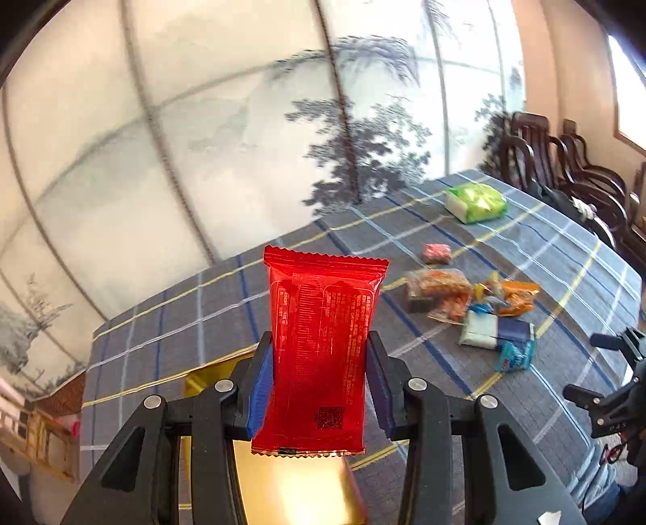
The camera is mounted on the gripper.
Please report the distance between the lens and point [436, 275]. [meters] Approx. 0.340 m.
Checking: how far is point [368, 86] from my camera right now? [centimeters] Approx. 57.6 cm.
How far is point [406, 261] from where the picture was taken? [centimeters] Approx. 43.6 cm.
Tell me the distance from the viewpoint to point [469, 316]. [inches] Approx. 11.9 in.
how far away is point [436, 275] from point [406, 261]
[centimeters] Approx. 10.0 cm.
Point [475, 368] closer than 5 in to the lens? No.
